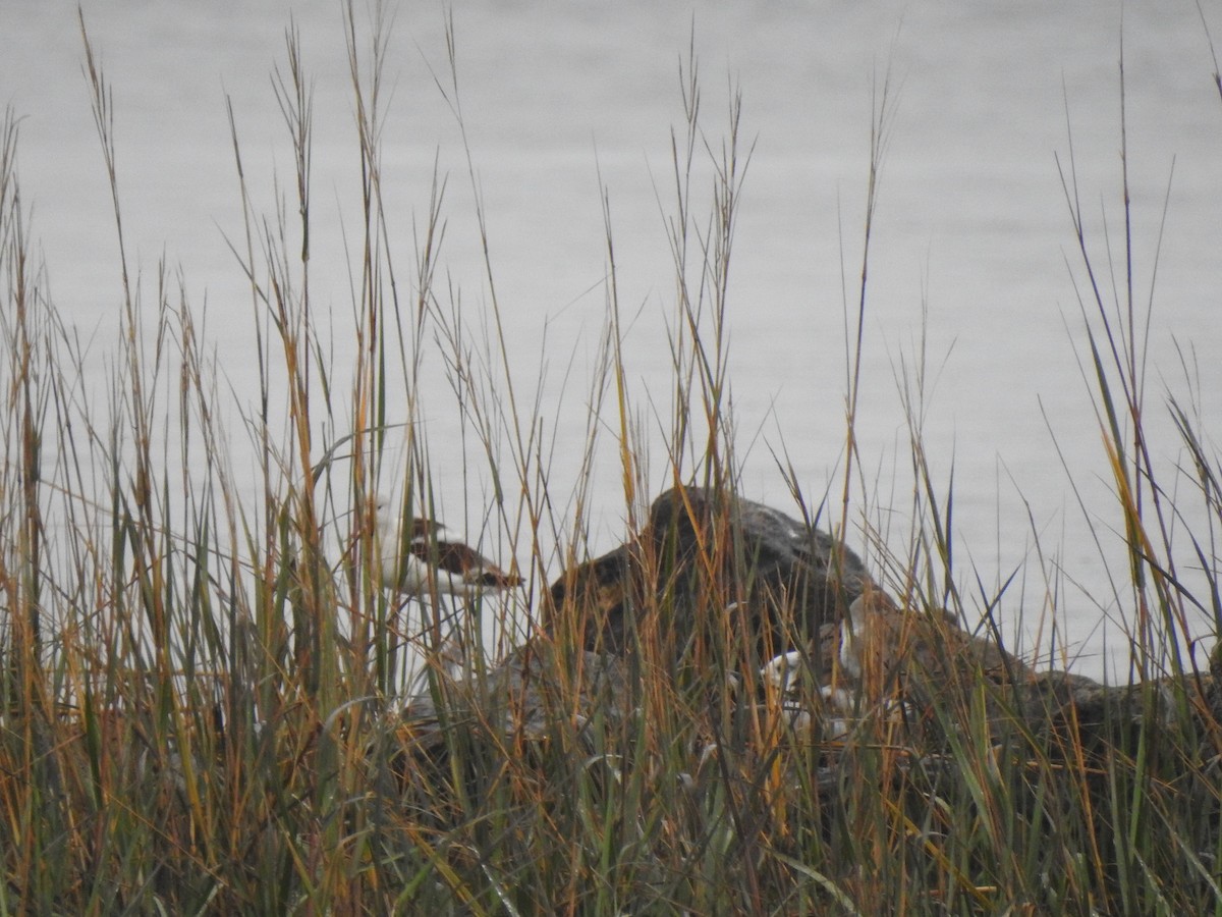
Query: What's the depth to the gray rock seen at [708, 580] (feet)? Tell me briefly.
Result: Approximately 12.6ft.
